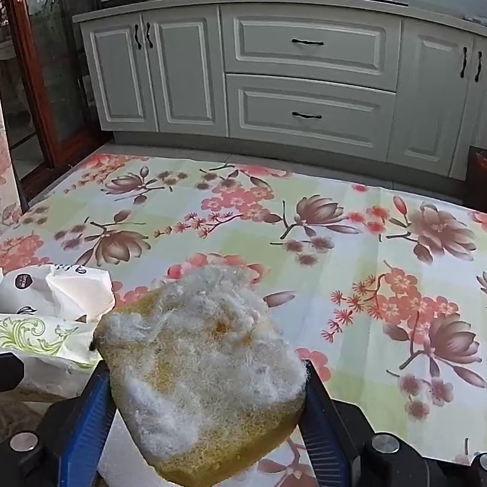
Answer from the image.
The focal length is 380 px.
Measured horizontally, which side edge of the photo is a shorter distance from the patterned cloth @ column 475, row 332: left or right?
Right
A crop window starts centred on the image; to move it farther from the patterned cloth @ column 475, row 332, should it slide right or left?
Left
